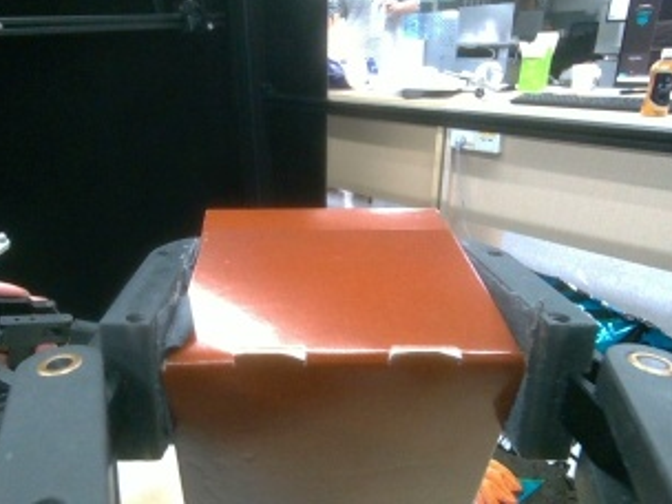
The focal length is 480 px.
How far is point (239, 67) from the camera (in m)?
1.467
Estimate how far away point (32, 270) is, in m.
1.280
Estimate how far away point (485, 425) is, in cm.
7.7
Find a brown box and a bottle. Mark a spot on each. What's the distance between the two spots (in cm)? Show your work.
Brown box: at (343, 376), depth ≈ 7.1 cm
Bottle: at (666, 67), depth ≈ 118.4 cm
Difference across the image ≈ 105.0 cm
Depth difference = 118.4 − 7.1 = 111.3 cm
Distance = √(difference across the image² + depth difference²) = √(105.0² + 111.3²) = 153.0 cm
